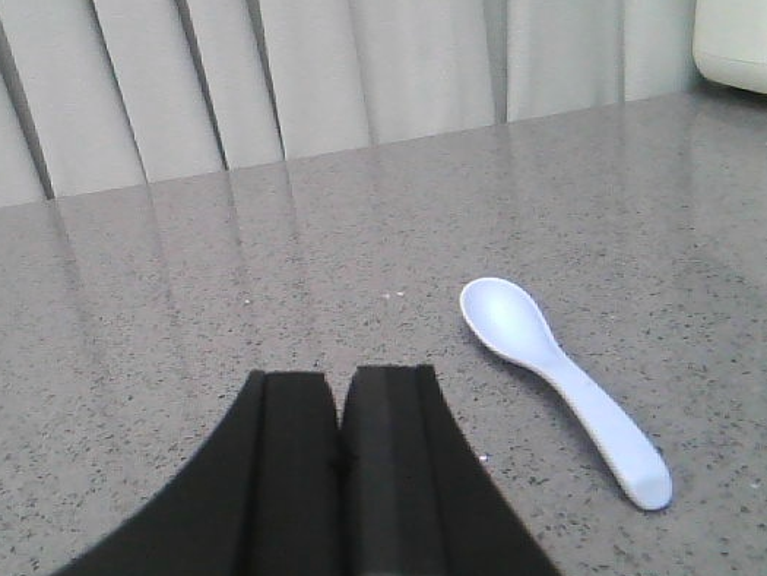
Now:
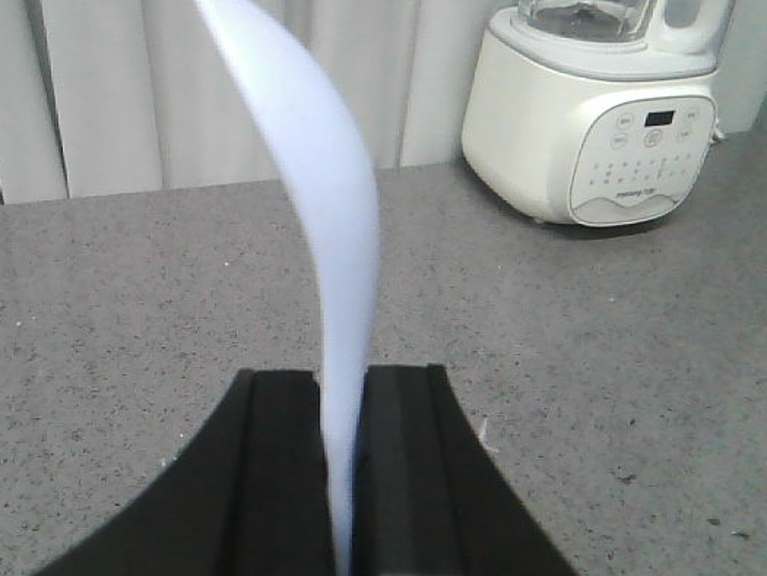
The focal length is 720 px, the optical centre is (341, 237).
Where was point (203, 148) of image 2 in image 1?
[409, 103]
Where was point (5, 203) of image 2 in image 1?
[229, 169]
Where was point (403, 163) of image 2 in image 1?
[628, 98]
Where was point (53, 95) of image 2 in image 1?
[266, 57]
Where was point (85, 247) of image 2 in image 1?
[301, 186]
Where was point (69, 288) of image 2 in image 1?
[287, 210]
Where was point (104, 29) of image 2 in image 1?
out of view
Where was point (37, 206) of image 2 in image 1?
[257, 170]
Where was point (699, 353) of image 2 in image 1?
out of view
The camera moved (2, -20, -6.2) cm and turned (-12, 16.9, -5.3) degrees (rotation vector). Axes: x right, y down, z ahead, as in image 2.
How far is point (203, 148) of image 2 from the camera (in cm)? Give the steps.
Same point in image 1: (409, 103)
Lens distortion: small
Without the rotation = (409, 103) rotated by (12, -16.9, 5.3) degrees = (212, -69)
Parallax in y = -69 - 148 = -217 px
Pixels from centre = -69 - 237 = -306 px
Depth = (focal length × move down - pixels from centre × move ahead) / parallax = (720 × (-20) - (-306) × (-6.2)) / (-217) = (-14400 - 1897.2) / (-217) = -16297.2 / (-217) = 75.1 cm
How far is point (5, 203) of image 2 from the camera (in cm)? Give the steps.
Same point in image 1: (229, 169)
Lens distortion: small
Without the rotation = (229, 169) rotated by (12, -16.9, 5.3) degrees = (-2, -27)
Parallax in y = -27 - 203 = -230 px
Pixels from centre = -27 - 237 = -264 px
Depth = (focal length × move down - pixels from centre × move ahead) / parallax = (720 × (-20) - (-264) × (-6.2)) / (-230) = (-14400 - 1636.8) / (-230) = -16036.8 / (-230) = 69.7 cm
